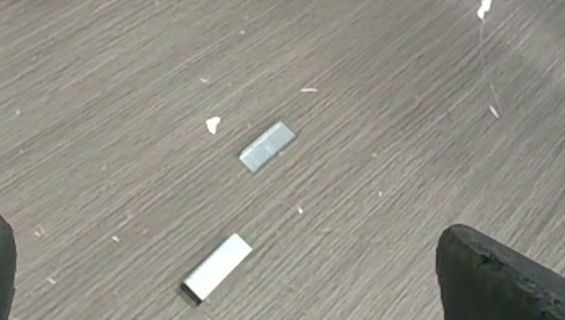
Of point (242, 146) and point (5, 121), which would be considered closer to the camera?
point (5, 121)

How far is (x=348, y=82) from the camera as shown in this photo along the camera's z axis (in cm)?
41.4

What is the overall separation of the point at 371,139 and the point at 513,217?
3.64 inches

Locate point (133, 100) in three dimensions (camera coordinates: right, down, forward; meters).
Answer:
(-0.076, -0.030, 0.355)

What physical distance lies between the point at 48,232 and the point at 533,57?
341 millimetres

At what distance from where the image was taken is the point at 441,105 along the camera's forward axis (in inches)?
17.03

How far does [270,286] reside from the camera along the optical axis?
332mm

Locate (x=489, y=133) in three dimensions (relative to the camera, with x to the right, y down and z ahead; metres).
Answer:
(0.124, -0.016, 0.436)

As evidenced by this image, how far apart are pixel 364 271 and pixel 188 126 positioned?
0.377ft

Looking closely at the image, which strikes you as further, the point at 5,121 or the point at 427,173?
the point at 427,173

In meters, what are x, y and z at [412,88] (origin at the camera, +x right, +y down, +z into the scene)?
(0.077, -0.043, 0.430)

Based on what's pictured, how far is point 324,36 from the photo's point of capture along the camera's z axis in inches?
16.74

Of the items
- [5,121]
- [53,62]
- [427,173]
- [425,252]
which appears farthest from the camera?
[427,173]

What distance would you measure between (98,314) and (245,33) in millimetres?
184

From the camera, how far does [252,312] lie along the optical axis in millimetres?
323

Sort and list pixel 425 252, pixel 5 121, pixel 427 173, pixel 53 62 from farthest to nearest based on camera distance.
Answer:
pixel 427 173, pixel 425 252, pixel 53 62, pixel 5 121

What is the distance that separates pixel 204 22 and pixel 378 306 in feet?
0.594

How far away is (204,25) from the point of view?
396 millimetres

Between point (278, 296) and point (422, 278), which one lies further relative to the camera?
point (422, 278)

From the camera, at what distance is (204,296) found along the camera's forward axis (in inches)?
12.29

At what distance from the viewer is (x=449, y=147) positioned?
1.371 feet

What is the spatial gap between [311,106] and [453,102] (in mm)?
98

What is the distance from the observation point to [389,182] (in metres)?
0.389
